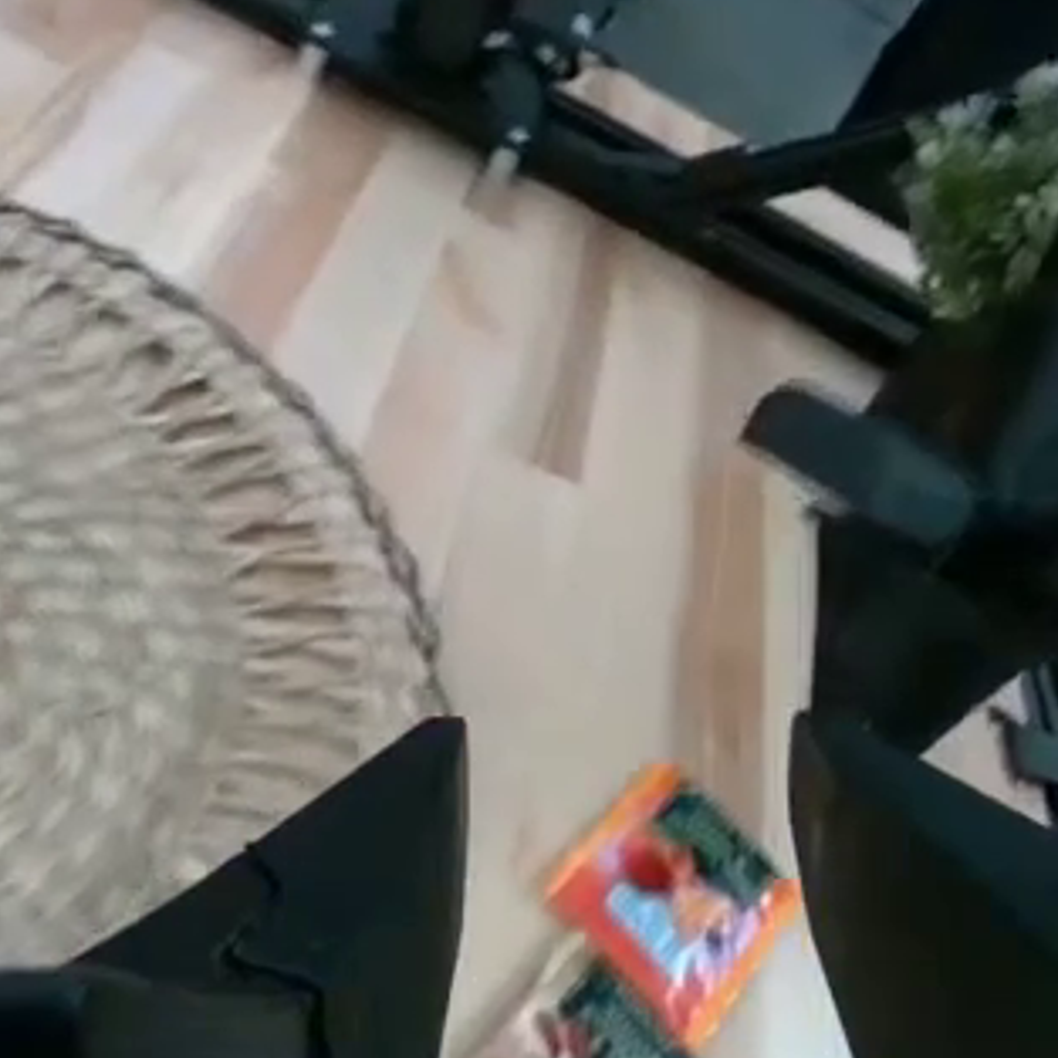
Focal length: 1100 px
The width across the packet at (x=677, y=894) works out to 66 millimeters.
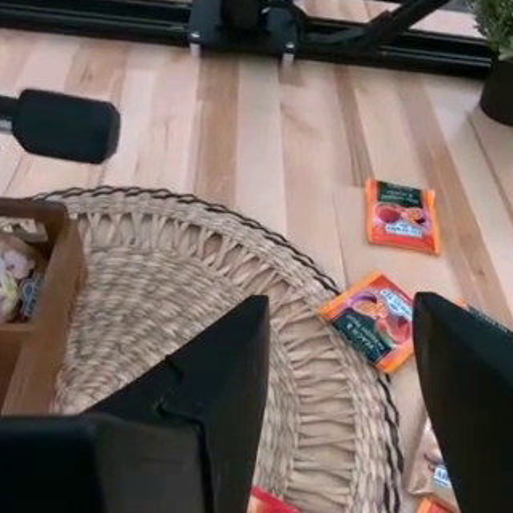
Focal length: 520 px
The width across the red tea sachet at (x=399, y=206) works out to 64 millimeters.
